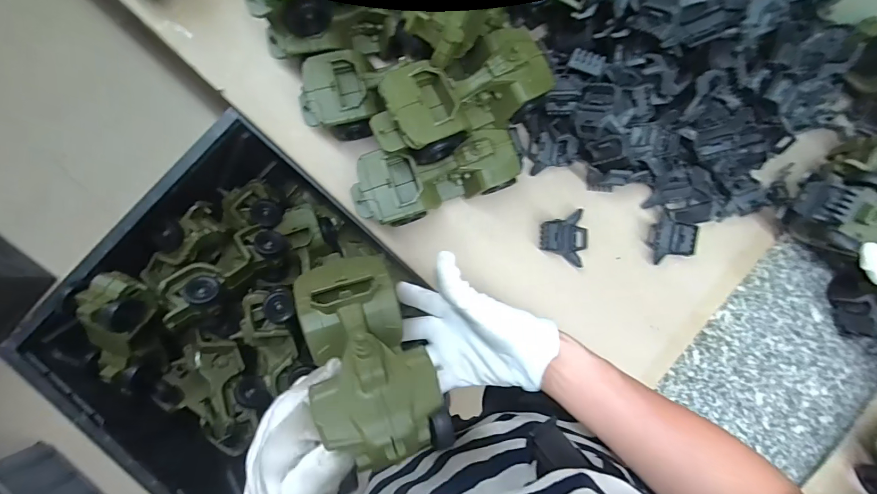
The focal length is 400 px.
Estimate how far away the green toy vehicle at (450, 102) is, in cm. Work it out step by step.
Opposite edges: (371, 123), (547, 62)
Physical size ≈ 18.8 cm
Size in the image = √((547 − 371)² + (123 − 62)²) = 186 px
Depth = focal length × physical size ÷ size in the image = 400 × 18.8 ÷ 186 = 40.4 cm
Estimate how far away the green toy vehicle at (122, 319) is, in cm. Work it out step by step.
Opposite edges: (100, 273), (137, 362)
Physical size ≈ 12.8 cm
Size in the image = √((137 − 100)² + (362 − 273)²) = 96 px
Depth = focal length × physical size ÷ size in the image = 400 × 12.8 ÷ 96 = 53.3 cm
